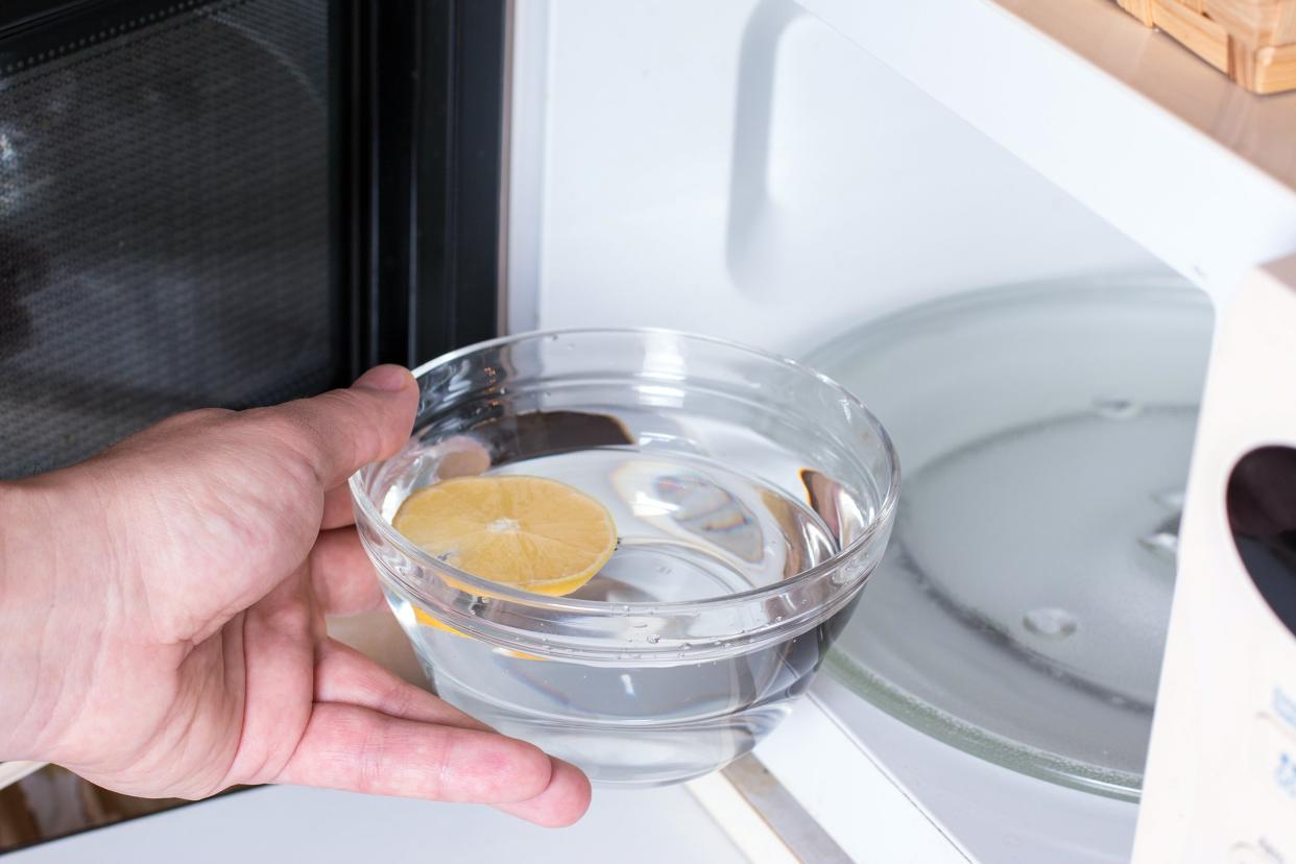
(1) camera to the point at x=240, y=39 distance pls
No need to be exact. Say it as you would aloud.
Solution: fifty-six centimetres
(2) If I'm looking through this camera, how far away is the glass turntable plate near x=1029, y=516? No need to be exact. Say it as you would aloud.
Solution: sixty-four centimetres
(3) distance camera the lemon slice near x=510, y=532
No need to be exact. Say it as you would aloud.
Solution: fifty-seven centimetres
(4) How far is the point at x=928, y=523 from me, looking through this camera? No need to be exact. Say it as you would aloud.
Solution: sixty-four centimetres
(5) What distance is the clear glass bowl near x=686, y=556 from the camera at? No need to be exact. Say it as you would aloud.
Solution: sixty centimetres
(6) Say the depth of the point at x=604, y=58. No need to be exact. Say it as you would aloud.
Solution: fifty-seven centimetres
